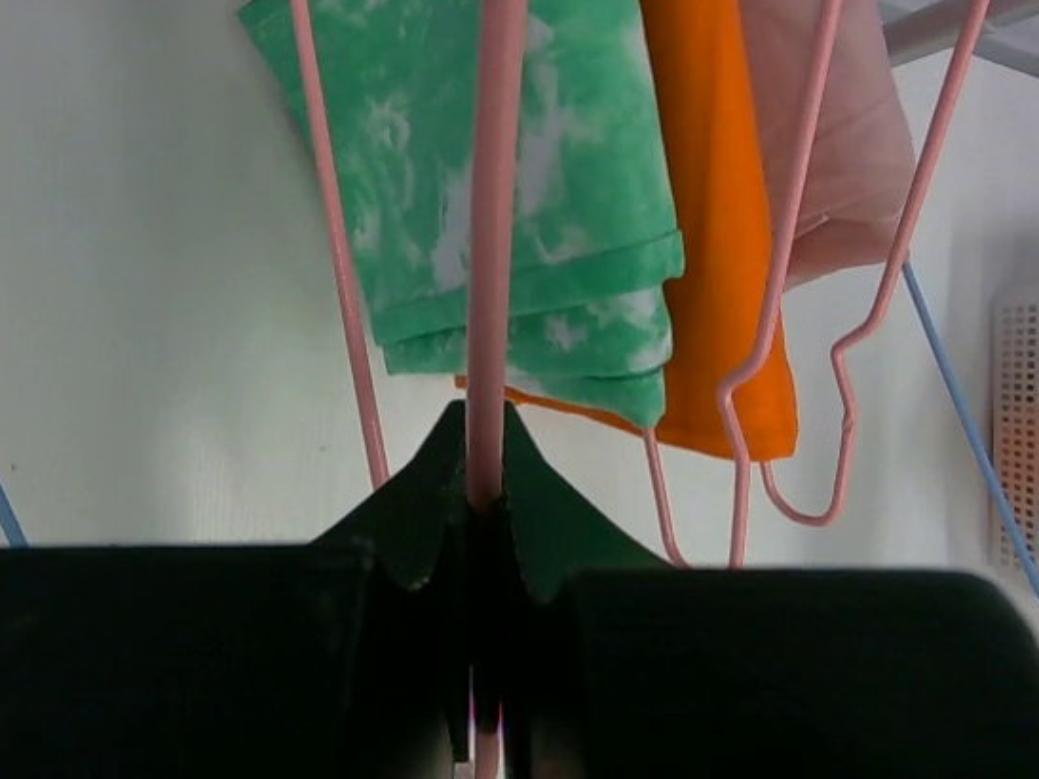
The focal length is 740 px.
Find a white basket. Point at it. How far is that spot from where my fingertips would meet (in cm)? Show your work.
Where the fingertips would meet: pixel (481, 420), depth ≈ 14.9 cm
White basket: pixel (1034, 314), depth ≈ 67.8 cm
Forward = object depth - fingertip depth = 67.8 - 14.9 = 52.9 cm
Right of the fingertips ≈ 51.4 cm
Down from the fingertips ≈ -2.8 cm
Straight-line distance = sqrt(forward^2 + right^2 + down^2) = sqrt(52.9^2 + 51.4^2 + (-2.8)^2) = 73.8 cm
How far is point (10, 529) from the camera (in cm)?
39.9
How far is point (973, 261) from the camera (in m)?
0.723
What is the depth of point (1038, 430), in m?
0.667
